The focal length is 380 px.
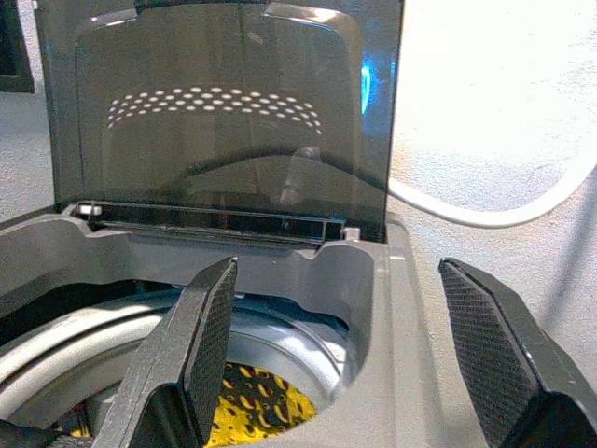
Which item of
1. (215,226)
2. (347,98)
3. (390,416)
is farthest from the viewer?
(215,226)

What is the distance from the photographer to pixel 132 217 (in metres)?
0.454

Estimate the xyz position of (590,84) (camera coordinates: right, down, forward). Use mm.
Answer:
(347, -161, 441)

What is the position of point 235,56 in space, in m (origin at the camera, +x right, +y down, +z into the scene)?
(-0.067, -0.172, 0.390)

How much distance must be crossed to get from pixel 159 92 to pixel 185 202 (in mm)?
128

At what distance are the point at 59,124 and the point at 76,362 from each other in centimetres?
28.0

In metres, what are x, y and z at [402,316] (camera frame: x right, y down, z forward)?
(0.067, 0.063, 0.242)

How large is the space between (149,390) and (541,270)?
1.833 ft

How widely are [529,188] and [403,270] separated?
28.9cm

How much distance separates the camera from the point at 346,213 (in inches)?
15.88

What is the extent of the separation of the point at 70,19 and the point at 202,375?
485mm

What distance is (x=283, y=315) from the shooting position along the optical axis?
18.20 inches

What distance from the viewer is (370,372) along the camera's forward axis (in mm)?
188

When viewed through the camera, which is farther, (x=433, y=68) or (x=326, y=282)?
(x=433, y=68)

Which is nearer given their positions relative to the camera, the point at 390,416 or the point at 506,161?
the point at 390,416

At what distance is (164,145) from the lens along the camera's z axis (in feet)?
1.425

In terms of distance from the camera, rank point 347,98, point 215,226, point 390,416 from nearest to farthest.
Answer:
point 390,416
point 347,98
point 215,226

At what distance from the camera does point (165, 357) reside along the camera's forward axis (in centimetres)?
7.3

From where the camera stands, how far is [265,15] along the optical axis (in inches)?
14.65

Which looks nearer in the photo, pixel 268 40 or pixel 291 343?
pixel 268 40

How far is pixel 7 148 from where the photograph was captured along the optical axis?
1.810ft

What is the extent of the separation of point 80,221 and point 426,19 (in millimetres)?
492

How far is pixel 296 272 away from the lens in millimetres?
408
